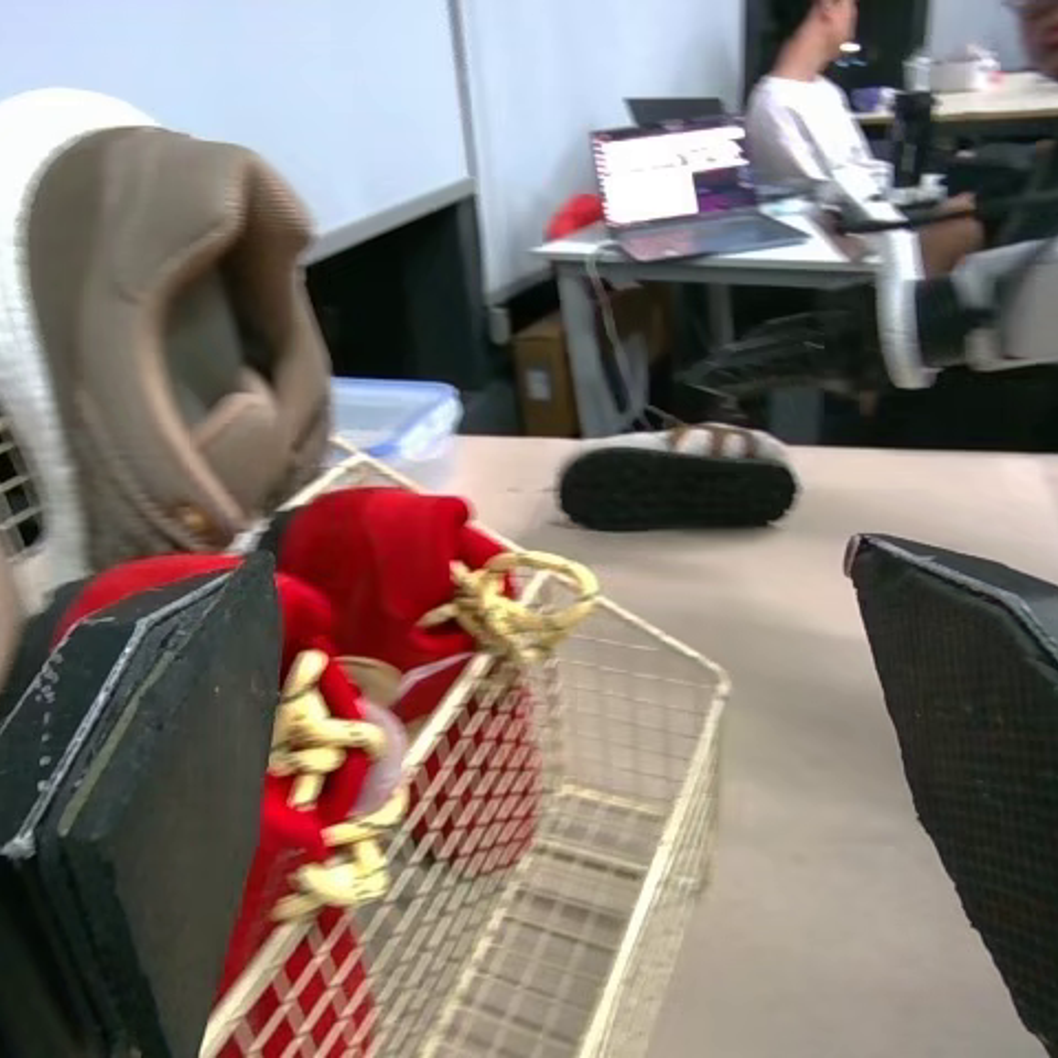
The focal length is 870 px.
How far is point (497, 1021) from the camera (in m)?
0.294
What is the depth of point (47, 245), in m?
0.241
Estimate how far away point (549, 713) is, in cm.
35.4
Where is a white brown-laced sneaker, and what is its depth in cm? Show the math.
Position in the image: (715, 474)
Opposite edges: (560, 480), (793, 474)
Size in pixels = √((793 - 560)² + (480 - 474)²) = 233 px
Actual size ≈ 14.7 cm
Distance from the camera = focal length × actual size / size in pixels = 870 × 14.7 / 233 = 54.9 cm
